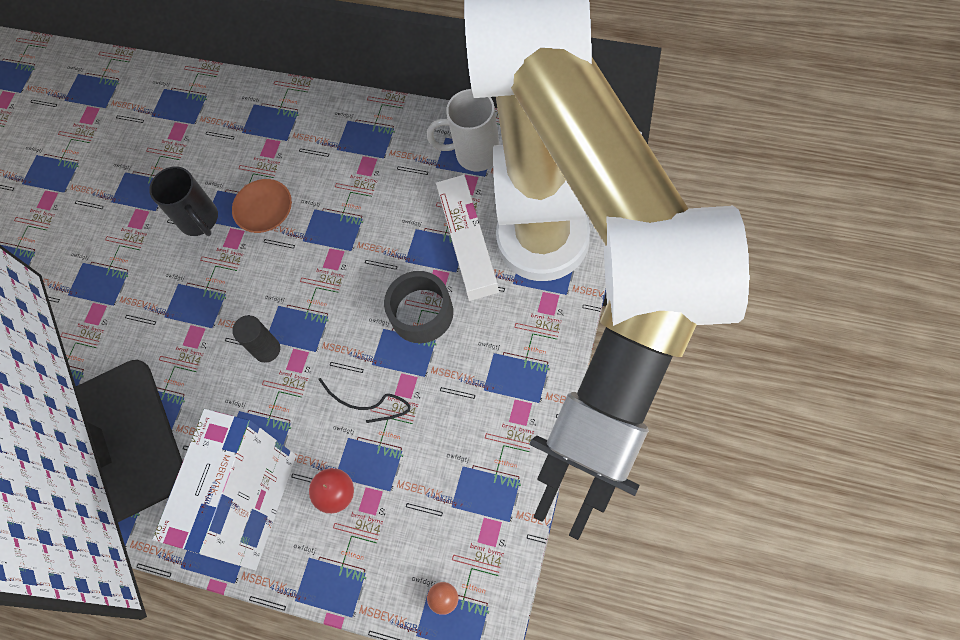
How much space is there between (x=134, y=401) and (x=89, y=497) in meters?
0.205

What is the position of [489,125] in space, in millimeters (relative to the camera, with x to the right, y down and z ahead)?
(14, -284, 1255)

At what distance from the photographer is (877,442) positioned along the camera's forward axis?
6.046ft

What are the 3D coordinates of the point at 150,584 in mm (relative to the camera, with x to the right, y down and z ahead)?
(-723, 580, 1886)

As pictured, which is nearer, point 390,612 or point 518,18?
point 518,18

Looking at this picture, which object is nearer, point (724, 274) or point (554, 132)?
point (724, 274)

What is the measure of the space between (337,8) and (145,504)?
2.503 feet

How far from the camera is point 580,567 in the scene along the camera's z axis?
1809 mm

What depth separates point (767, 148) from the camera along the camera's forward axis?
7.001ft

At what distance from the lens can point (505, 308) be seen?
1.257 metres

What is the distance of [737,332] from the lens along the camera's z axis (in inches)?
77.37

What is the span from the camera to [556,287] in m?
1.261

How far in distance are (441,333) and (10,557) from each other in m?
0.608

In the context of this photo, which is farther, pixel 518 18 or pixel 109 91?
pixel 109 91

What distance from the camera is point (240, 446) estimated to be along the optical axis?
102.2cm

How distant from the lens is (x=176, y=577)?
1.159 metres

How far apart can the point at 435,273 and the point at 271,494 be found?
39.5 centimetres
